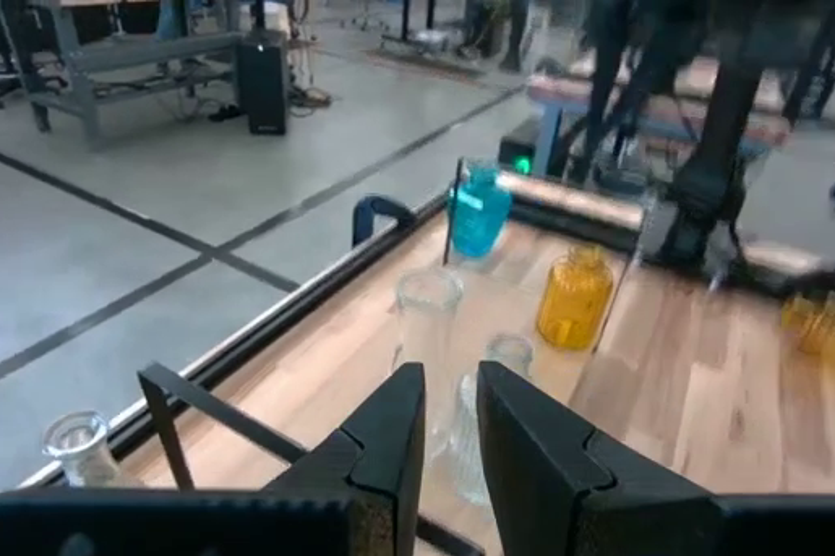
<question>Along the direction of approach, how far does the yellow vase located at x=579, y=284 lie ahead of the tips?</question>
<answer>0.372 m</answer>
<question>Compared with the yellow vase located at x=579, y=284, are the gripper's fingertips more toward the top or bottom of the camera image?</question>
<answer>bottom</answer>
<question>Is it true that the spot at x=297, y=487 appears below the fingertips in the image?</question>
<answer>yes</answer>
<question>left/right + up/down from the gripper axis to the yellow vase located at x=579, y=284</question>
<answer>0.149 m to the right / 0.103 m down</answer>
